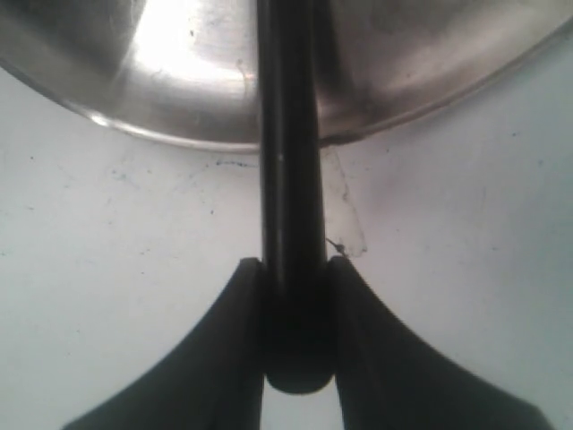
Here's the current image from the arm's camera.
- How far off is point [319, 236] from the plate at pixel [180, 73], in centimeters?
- 7.3 centimeters
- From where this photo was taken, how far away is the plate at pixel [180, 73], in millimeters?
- 141 millimeters
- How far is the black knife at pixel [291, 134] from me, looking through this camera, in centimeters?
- 10.8 centimeters
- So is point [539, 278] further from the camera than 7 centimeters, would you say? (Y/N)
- Y
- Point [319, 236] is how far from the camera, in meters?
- 0.108 meters
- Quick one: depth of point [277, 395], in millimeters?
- 63 millimeters
